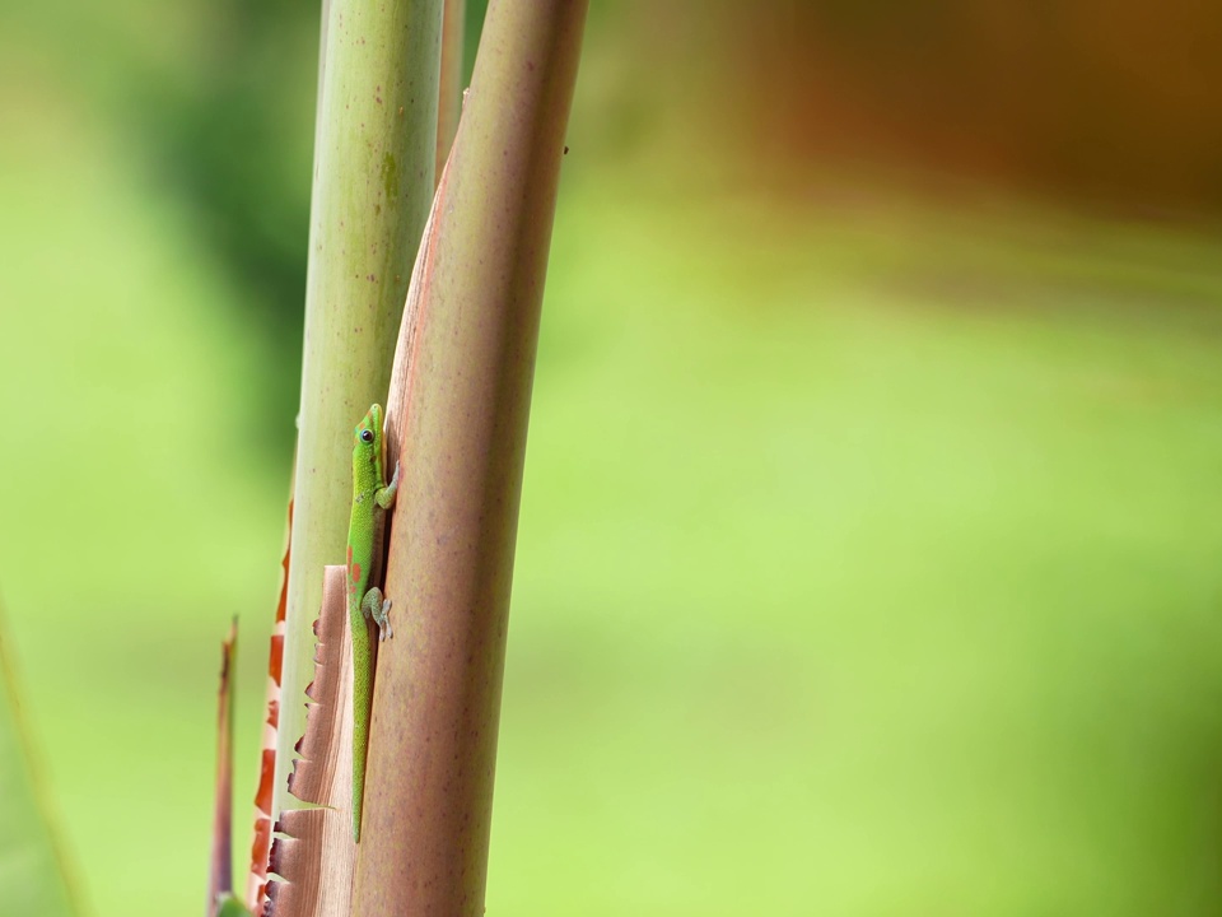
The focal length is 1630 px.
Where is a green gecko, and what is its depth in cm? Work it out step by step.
Pixel: (362, 581)
Edges: (358, 842), (372, 405)
Apparent size = sqrt((372 - 358)**2 + (842 - 405)**2) = 437 px
Real size ~ 11.0 cm
Depth = focal length * real size / apparent size = 1630 * 11.0 / 437 = 41.0 cm
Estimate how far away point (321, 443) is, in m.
0.36
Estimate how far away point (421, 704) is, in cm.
31.2
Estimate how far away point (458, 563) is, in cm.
30.6
